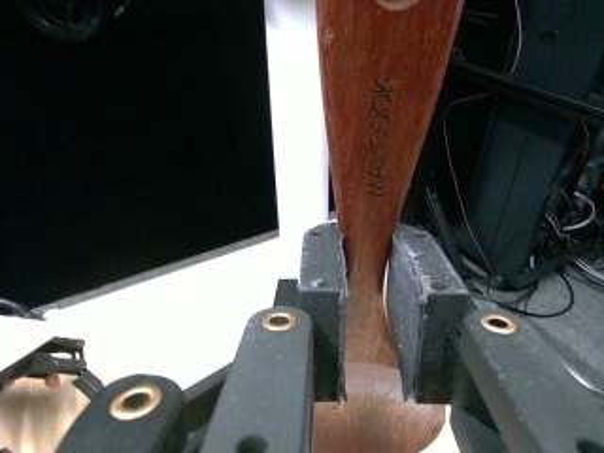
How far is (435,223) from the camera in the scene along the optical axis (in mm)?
1396

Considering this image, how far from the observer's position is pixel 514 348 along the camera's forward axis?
6.0 cm

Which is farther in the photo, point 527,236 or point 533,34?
point 527,236

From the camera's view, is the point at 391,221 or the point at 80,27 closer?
the point at 391,221

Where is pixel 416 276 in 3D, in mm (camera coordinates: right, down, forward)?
(21, 9, 75)

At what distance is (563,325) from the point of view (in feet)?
4.08

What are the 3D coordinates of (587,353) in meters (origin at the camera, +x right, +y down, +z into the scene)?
(0.842, 0.376, 1.156)

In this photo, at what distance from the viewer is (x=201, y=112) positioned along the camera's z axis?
3.393 feet

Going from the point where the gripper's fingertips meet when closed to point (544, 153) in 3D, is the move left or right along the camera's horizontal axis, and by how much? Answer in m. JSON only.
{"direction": "right", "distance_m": 0.657}

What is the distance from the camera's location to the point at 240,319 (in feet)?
1.77

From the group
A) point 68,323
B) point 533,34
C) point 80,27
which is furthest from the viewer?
point 533,34

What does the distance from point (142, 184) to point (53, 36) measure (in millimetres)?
358

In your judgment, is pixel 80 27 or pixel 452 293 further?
pixel 80 27

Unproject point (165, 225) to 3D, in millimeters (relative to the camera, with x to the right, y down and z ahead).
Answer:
(-370, -3, 1137)

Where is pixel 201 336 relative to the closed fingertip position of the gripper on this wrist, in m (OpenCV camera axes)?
(-0.141, 0.132, 0.410)

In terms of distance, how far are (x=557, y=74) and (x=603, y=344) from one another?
80.4 centimetres

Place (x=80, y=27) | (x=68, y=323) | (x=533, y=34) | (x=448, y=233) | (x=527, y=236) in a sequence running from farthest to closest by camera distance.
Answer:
(x=448, y=233), (x=527, y=236), (x=533, y=34), (x=80, y=27), (x=68, y=323)

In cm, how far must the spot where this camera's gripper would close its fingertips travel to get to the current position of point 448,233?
136.6

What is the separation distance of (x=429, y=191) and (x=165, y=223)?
0.85 metres

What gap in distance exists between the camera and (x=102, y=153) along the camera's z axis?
0.97 metres

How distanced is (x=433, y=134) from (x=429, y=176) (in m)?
0.15

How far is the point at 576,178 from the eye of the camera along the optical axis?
1326mm

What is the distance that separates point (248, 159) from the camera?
3.813 feet

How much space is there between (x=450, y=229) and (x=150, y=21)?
1.08 metres

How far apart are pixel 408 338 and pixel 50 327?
1.302 feet

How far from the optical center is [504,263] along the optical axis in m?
1.33

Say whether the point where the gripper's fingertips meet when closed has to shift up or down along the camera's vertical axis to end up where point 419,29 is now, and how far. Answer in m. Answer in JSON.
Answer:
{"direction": "up", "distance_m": 0.038}
